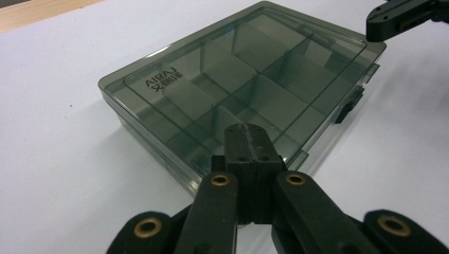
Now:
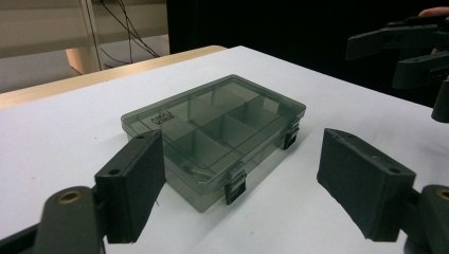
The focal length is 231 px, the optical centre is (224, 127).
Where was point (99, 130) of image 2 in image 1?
[74, 92]
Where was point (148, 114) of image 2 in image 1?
[141, 74]
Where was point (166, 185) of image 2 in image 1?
[177, 184]
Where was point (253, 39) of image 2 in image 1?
out of view
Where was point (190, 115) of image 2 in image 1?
[203, 68]
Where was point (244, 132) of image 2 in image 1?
[287, 104]
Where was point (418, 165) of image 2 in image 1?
out of view
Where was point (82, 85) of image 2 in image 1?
[48, 13]
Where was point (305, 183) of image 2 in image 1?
[367, 176]
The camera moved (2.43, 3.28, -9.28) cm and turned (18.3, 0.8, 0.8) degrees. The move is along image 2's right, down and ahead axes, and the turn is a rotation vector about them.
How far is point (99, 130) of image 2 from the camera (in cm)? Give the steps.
In image 1: (74, 92)
Lens distortion: small
Without the rotation = (74, 92) rotated by (-18.3, -0.8, -0.8) degrees = (69, 169)
Parallax in y = 169 - 130 = 39 px
Pixels from centre = 169 - 127 = 42 px
Depth = (focal length · move down - pixels from centre · move ahead) / parallax = (231 · 3.28 - 42 · (-9.28)) / 39 = (757.68 - (-389.76)) / 39 = 1147.44 / 39 = 29.4 cm
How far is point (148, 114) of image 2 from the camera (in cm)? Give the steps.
In image 1: (141, 74)
Lens distortion: small
Without the rotation = (141, 74) rotated by (-18.3, -0.8, -0.8) degrees = (139, 150)
Parallax in y = 150 - 114 = 36 px
Pixels from centre = 150 - 127 = 23 px
Depth = (focal length · move down - pixels from centre · move ahead) / parallax = (231 · 3.28 - 23 · (-9.28)) / 36 = (757.68 - (-213.44)) / 36 = 971.12 / 36 = 27.0 cm
